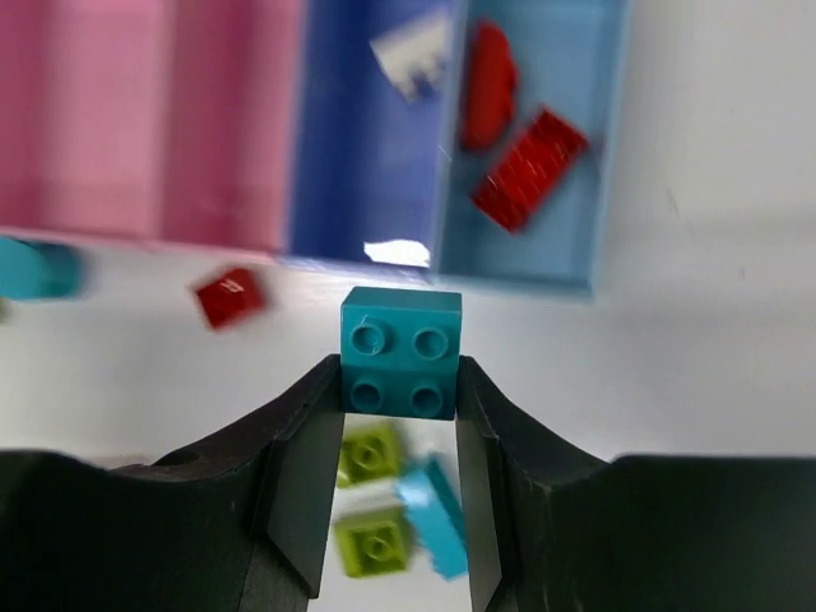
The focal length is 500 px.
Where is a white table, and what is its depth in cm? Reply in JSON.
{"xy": [714, 319], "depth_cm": 27.7}
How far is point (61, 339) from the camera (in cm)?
35.7
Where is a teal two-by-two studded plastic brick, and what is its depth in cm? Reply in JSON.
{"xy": [399, 351], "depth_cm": 13.4}
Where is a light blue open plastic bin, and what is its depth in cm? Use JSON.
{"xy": [598, 153], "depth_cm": 24.0}
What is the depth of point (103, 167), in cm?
33.9
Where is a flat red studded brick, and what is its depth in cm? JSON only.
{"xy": [531, 166], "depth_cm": 26.9}
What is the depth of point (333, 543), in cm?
32.7
